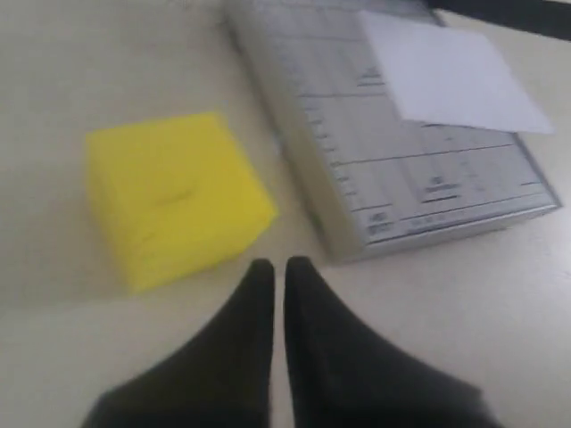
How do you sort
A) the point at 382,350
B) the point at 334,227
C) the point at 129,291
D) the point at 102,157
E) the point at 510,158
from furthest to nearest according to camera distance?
the point at 510,158 → the point at 334,227 → the point at 129,291 → the point at 102,157 → the point at 382,350

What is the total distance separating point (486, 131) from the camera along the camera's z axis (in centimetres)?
31.6

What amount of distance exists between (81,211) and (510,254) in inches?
11.27

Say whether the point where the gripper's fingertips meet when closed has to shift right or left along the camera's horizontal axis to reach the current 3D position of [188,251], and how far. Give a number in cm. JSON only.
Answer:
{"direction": "left", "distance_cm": 4.3}

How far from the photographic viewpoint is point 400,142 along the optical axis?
274mm

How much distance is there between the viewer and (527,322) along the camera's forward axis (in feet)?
0.97

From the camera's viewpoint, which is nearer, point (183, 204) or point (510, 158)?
point (183, 204)

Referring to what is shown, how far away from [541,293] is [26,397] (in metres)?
0.32

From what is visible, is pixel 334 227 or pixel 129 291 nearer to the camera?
pixel 129 291

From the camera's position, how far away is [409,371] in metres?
0.07

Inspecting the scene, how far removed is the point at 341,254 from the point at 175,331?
0.329 ft

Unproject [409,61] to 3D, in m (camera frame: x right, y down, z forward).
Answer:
(0.091, -0.096, 0.320)

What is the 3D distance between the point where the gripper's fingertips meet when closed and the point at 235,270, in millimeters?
121

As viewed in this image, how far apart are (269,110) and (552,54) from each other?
1.245ft

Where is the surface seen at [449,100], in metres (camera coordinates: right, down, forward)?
(0.118, -0.067, 0.316)

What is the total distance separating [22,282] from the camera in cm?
19.8

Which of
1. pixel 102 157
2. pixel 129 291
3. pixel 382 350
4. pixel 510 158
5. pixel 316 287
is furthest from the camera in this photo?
pixel 510 158

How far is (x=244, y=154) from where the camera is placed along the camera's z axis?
27.7 cm

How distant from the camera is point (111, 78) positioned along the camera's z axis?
0.27 m

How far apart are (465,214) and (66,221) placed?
220 mm

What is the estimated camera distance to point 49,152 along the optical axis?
0.762ft

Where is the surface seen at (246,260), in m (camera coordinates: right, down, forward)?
(-0.020, 0.037, 0.243)

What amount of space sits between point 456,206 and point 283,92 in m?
0.13

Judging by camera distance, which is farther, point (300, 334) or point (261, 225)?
point (261, 225)

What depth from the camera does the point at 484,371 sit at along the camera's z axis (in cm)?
26.6

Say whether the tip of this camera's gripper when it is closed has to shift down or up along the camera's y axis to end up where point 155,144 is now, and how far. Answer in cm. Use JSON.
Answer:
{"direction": "up", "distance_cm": 5.3}

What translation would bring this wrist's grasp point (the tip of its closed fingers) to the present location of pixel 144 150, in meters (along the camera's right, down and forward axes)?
(-0.061, -0.051, 0.069)
